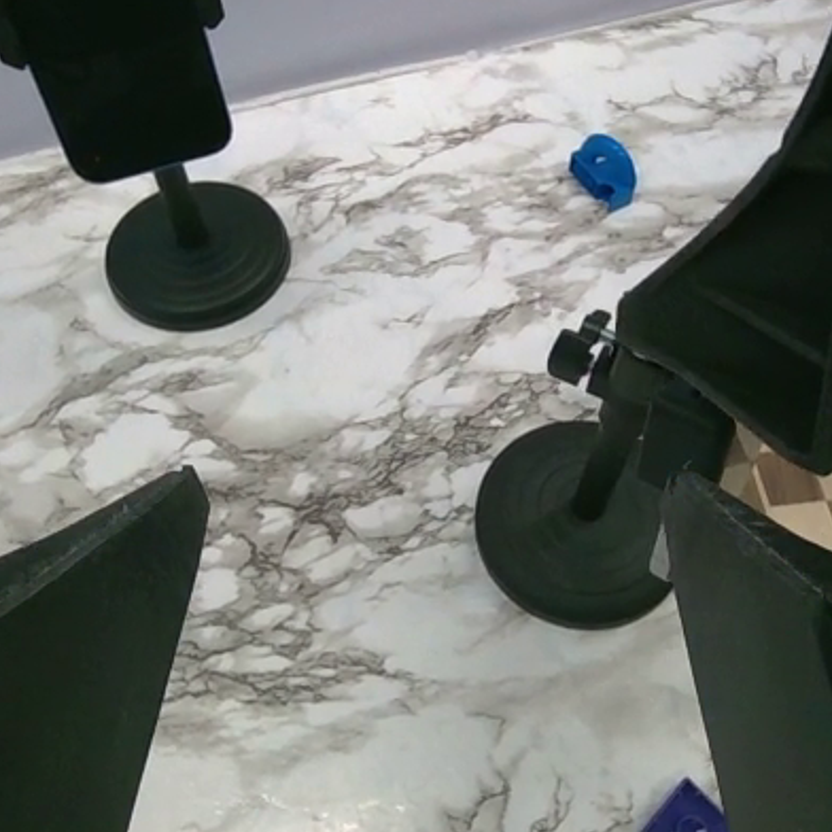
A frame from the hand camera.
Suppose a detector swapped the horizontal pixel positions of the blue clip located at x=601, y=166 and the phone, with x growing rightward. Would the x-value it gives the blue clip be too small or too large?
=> too small
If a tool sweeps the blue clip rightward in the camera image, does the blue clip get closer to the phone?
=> no
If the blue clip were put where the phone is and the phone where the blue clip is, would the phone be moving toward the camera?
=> no
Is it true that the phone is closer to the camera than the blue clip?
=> yes
